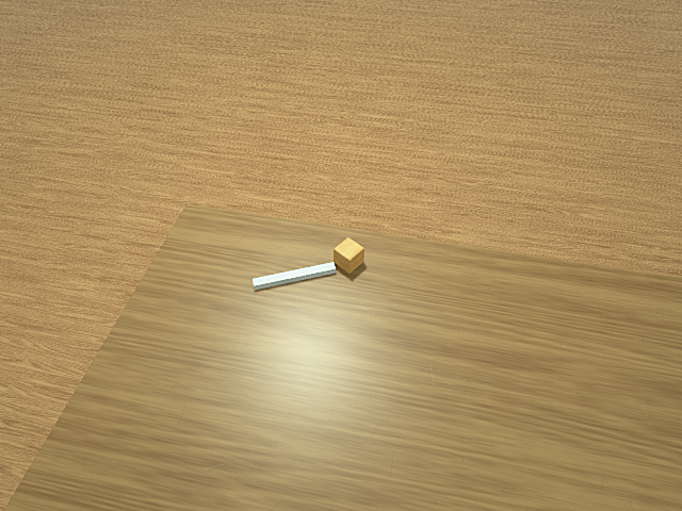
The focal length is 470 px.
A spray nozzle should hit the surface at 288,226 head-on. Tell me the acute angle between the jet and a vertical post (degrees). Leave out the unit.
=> 0
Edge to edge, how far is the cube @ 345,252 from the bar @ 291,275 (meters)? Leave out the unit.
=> 0.006
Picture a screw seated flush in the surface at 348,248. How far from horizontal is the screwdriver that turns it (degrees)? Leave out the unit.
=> 90
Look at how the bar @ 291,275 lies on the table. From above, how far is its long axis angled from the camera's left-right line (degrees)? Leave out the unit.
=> 15
